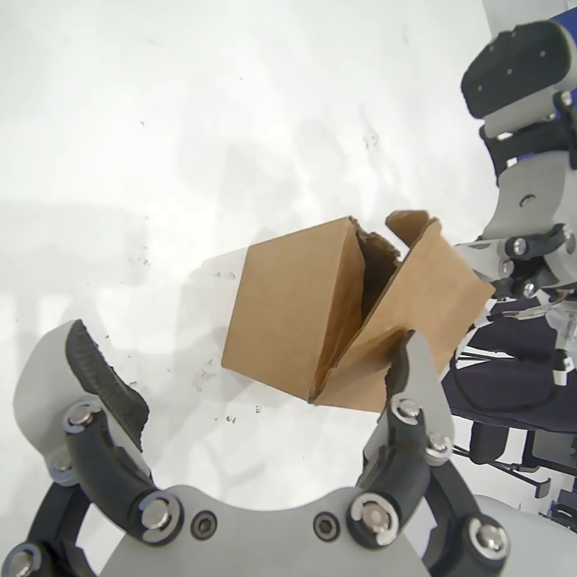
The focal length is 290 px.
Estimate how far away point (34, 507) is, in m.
0.13
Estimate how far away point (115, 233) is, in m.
0.14
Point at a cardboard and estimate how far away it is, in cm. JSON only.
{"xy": [326, 303], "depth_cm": 11.9}
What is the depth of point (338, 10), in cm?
21.6
